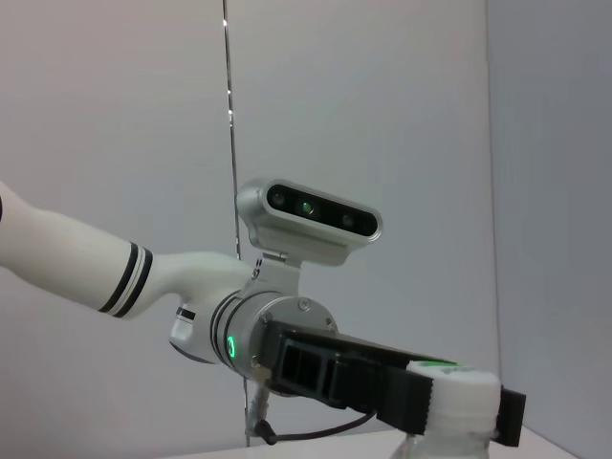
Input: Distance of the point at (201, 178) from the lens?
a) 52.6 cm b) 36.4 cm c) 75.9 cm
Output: c)
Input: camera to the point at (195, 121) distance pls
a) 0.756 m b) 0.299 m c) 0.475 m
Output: a)
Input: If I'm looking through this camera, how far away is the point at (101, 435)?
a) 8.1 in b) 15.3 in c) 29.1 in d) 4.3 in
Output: c)
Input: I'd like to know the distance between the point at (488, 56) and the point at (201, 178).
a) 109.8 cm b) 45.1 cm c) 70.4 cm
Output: b)
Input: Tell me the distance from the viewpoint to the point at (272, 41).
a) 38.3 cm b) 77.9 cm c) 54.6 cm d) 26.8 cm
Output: b)
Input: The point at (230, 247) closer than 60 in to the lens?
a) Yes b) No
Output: a)
